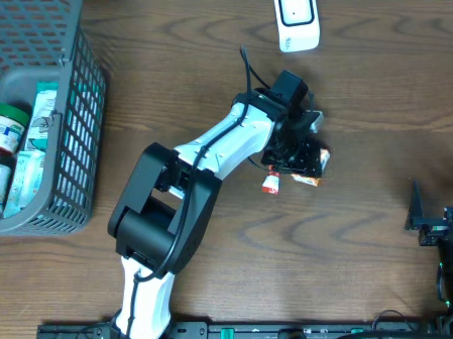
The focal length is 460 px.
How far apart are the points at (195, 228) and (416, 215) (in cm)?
37.4
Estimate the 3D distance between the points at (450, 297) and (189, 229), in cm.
41.5
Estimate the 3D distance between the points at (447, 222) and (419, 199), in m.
0.06
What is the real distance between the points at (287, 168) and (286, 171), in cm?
1.0
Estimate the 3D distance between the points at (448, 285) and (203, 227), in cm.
38.9
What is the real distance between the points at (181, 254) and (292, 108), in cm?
34.6
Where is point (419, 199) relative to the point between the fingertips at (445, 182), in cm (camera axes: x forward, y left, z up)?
-3.0, 5.3, -2.6
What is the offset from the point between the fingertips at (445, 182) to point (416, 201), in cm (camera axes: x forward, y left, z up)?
-3.2, 5.9, -2.9
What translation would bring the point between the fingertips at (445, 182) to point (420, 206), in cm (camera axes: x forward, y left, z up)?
-4.1, 5.5, -3.6
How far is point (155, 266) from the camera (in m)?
0.51
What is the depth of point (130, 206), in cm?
50.4
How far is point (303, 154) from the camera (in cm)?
80.7
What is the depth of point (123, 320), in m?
0.64
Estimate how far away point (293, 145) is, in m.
0.79
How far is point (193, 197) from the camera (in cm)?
48.7
